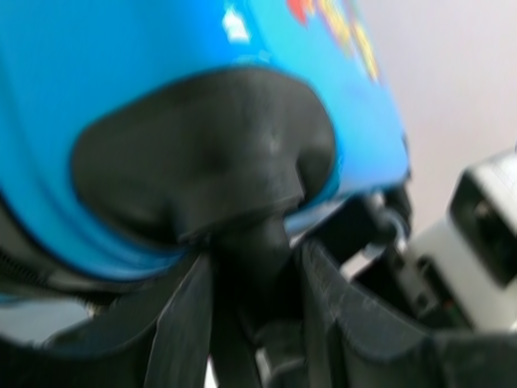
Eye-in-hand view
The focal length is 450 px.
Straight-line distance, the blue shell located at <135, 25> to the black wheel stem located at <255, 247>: 7.5 centimetres.
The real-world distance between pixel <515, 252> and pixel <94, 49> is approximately 18.1 centimetres.
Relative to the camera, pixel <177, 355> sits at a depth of 9.5 centimetres.
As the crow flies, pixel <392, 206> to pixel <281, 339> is 18.9 centimetres.
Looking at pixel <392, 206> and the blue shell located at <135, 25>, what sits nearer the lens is the blue shell located at <135, 25>.
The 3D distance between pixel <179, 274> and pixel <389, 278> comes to 14.0 centimetres.
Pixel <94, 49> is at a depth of 13.5 centimetres.
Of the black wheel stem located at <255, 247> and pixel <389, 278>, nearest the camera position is the black wheel stem located at <255, 247>.
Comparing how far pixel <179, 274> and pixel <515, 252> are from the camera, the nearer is pixel <179, 274>.
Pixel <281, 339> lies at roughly 13.9 centimetres from the camera.
